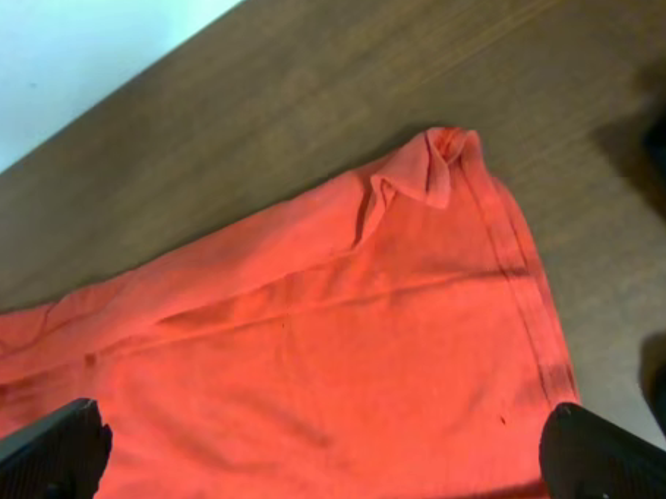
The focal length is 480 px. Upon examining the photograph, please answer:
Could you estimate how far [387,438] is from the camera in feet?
1.014

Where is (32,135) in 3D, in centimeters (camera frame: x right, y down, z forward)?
(-26.5, -10.1, 41.2)

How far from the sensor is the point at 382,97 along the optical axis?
0.341 metres

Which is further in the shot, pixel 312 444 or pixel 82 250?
pixel 82 250

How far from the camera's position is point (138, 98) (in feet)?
1.314

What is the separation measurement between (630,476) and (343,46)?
0.342m

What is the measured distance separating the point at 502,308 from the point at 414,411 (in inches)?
3.43

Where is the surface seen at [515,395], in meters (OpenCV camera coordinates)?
(0.112, 0.090, 0.292)

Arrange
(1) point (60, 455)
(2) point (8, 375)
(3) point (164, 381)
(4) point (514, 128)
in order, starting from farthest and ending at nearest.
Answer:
1. (2) point (8, 375)
2. (3) point (164, 381)
3. (4) point (514, 128)
4. (1) point (60, 455)

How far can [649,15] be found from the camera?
0.987 ft

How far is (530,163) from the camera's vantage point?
308 mm

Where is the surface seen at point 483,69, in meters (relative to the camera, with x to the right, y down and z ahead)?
(0.103, -0.123, 0.325)

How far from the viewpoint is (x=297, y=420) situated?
0.326m

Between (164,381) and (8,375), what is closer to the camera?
(164,381)

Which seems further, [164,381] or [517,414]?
[164,381]

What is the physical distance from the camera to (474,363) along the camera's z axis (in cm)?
30.1

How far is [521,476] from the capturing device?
0.285 m

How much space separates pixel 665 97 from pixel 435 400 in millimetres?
235

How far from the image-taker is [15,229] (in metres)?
0.418

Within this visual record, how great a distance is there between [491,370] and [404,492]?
95mm

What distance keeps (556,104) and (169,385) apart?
33.6cm

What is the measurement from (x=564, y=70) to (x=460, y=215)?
0.115 meters

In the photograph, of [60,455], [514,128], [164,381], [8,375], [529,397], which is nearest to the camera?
[60,455]
